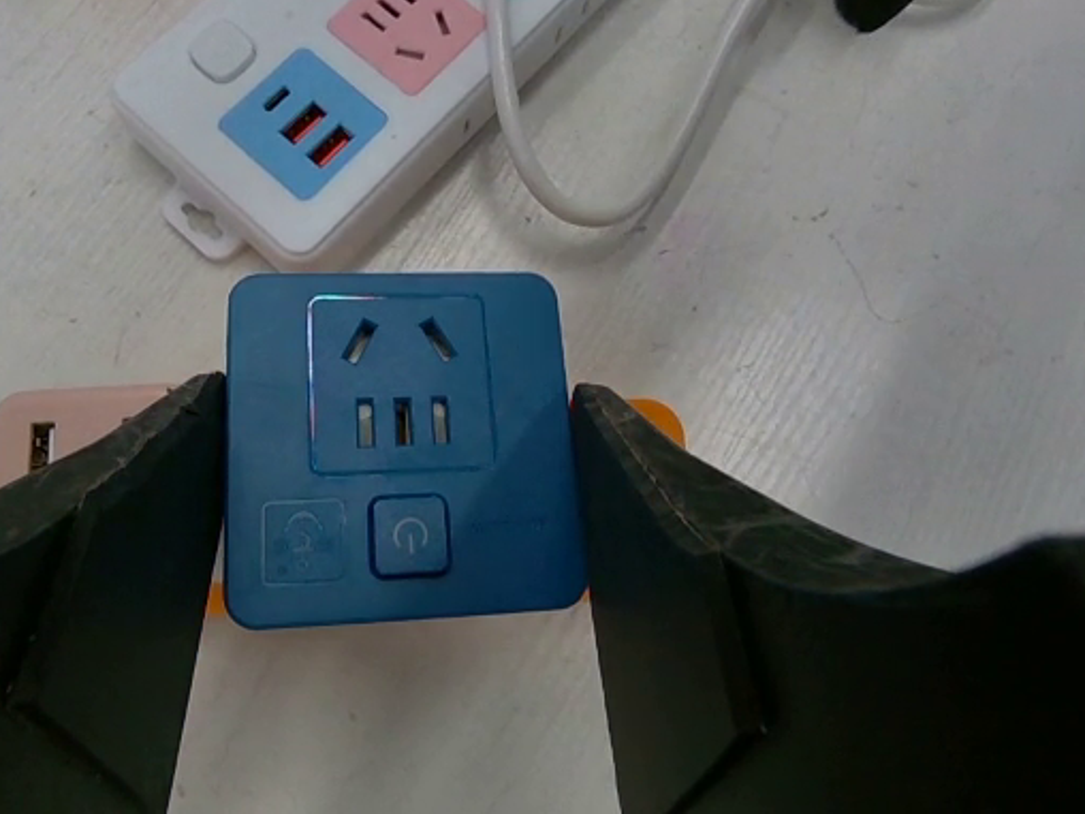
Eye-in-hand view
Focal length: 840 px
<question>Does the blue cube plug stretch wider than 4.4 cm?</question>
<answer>Yes</answer>
